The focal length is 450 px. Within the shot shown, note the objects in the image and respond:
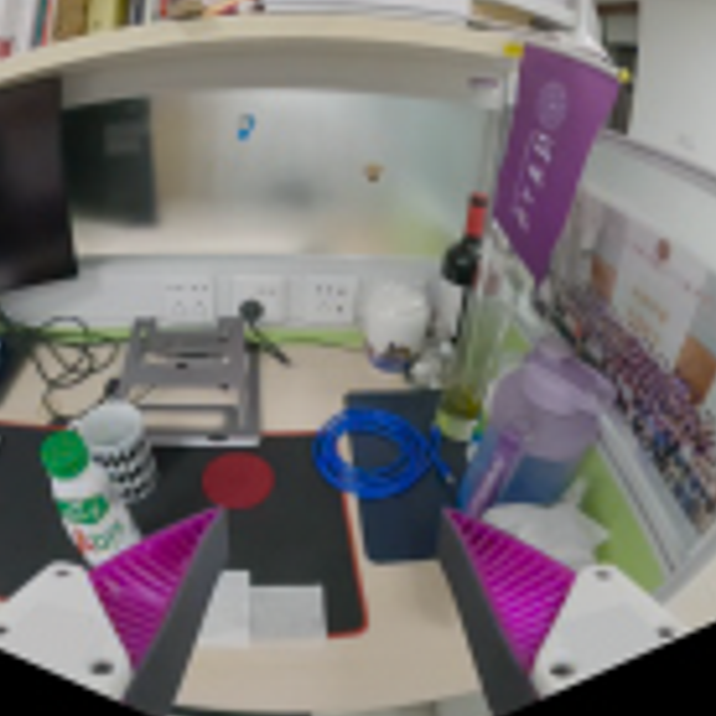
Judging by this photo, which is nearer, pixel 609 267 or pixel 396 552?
pixel 609 267

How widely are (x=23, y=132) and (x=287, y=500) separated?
0.632 metres

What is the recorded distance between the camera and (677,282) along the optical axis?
1.097ft

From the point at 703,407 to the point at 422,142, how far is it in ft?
1.819

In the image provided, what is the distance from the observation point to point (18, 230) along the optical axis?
0.527 m

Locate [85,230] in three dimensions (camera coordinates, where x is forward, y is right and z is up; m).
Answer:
(0.656, -0.467, 0.215)

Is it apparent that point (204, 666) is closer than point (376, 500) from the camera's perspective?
Yes

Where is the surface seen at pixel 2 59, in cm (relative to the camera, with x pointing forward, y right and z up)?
(33.9, -45.5, 38.3)

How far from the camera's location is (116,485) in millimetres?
465

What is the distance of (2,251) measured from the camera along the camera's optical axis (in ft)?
1.738

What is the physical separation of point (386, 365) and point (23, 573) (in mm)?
608

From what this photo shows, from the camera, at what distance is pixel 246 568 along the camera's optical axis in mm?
443

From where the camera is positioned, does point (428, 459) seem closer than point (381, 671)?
No

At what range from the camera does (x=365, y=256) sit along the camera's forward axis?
2.493 feet

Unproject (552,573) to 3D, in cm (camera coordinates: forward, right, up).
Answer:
(9.9, 5.1, -5.6)

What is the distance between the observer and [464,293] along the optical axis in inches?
27.38

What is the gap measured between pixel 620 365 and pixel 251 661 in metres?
0.464

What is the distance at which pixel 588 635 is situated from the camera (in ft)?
0.224

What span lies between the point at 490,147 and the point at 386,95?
0.609 ft

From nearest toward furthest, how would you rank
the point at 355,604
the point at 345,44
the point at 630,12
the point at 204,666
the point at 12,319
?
1. the point at 204,666
2. the point at 355,604
3. the point at 345,44
4. the point at 630,12
5. the point at 12,319

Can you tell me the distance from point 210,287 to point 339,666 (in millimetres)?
588

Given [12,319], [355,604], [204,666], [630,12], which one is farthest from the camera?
[12,319]

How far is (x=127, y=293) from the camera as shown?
70.2 centimetres
